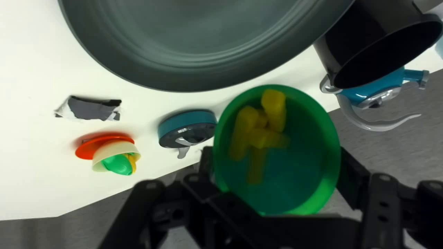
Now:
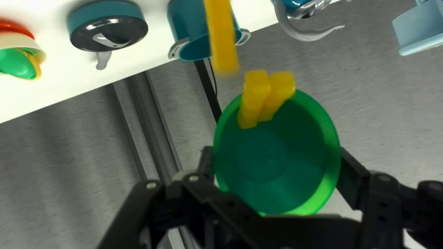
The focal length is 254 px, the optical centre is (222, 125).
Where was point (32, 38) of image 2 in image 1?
[133, 143]
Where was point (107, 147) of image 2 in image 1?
hidden
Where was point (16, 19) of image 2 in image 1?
[124, 131]
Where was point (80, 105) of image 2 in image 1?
[164, 181]
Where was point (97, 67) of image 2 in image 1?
[178, 157]
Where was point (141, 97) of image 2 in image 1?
hidden
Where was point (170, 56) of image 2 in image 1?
hidden
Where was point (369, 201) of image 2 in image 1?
on the gripper
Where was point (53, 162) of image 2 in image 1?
hidden
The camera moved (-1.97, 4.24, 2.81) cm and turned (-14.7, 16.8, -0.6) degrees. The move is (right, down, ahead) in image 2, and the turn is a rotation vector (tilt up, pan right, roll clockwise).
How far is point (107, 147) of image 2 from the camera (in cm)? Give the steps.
Same point in image 1: hidden, so can't triangulate
Depth by eye ≈ 109.0 cm
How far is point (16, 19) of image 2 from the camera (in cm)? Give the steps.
Same point in image 1: (124, 131)
Lens distortion: small
With the camera's turn undone = (124, 131) rotated by (14.7, -16.8, 0.6) degrees = (19, 57)
Shift in y = 57 - 19 = 38 px
Pixels from centre = 57 - 125 = -68 px
Depth = (focal length * move down - pixels from centre * move ahead) / shift = (254 * 4.24 - (-68) * 2.81) / 38 = (1076.96 - (-191.08)) / 38 = 1268.04 / 38 = 33.4 cm
